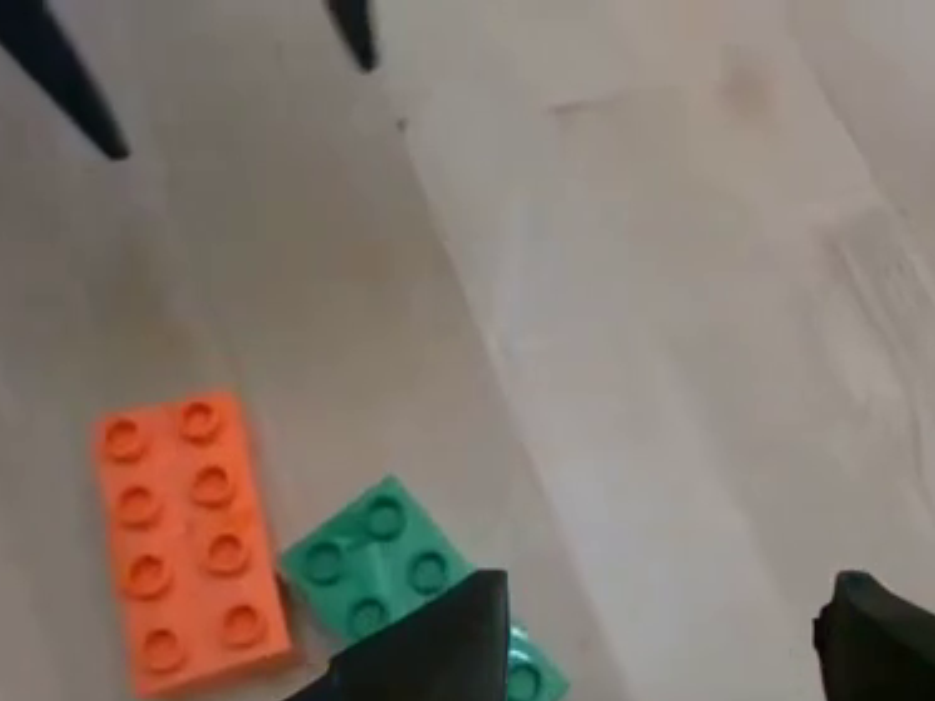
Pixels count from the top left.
Query: If the robot shifts sideways to the camera's left, does it go toward or away from the orange block at (184, 543)?
Result: toward
Query: When the green block at (388, 576) is pulled away from the orange block at (184, 543), which side of the green block at (388, 576) goes last, left or right?
Result: left
